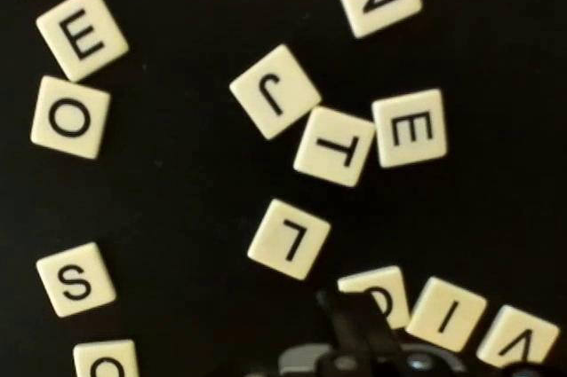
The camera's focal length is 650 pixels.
How broad is the white tile at pixel (273, 88) in centimeters?
1.9cm
How far is the white tile at pixel (273, 88) from where the picture was taken in centimeters?
17.9cm
